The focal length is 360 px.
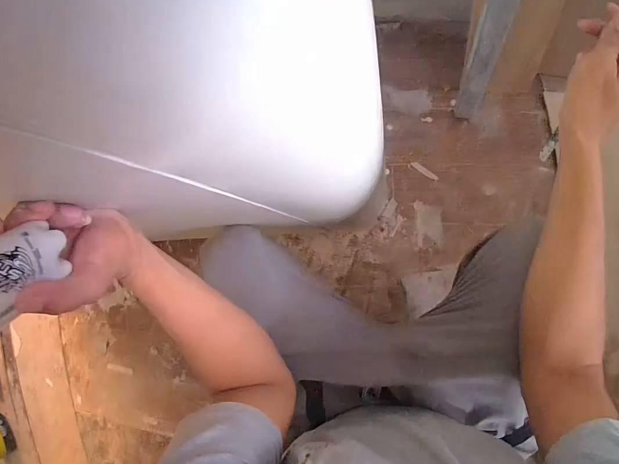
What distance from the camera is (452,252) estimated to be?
80.3 cm

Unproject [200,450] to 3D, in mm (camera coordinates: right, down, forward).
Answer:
(-96, 189, 260)

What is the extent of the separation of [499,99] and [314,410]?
0.832 metres

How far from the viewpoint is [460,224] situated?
0.803 m

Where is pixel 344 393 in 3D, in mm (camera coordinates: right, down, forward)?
(53, 233, 484)

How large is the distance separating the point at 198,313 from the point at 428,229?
0.628 metres

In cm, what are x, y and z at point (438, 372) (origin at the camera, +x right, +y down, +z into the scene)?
(16.7, 17.6, 41.3)

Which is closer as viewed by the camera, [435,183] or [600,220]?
[600,220]

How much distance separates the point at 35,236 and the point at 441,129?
2.882ft

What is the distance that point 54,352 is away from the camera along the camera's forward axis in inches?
43.27

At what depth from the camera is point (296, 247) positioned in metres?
0.918

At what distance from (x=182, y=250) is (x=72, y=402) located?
32.65 inches

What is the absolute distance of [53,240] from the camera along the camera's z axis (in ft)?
0.666

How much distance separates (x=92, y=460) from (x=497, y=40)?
1841 mm

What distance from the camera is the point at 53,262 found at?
200 mm

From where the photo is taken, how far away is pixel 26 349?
1.139 meters

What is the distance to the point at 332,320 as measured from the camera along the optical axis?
1.447 feet

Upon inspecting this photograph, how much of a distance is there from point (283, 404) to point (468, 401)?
0.806 feet

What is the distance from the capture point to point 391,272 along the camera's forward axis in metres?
0.846
